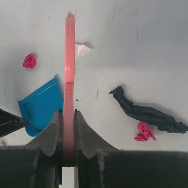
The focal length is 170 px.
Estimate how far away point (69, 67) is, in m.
0.148
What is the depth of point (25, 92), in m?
0.450
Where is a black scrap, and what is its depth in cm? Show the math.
Position in the image: (146, 113)
Opposite edges: (110, 92), (178, 133)
Size in the image = sqrt((178 - 110)^2 + (133 - 92)^2) = 79 px
Physical size ≈ 13.4 cm
Distance from the camera = focal length * physical size / size in the image = 170 * 13.4 / 79 = 28.8 cm
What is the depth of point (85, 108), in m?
0.362
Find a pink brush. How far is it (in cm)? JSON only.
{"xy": [69, 51], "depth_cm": 14.9}
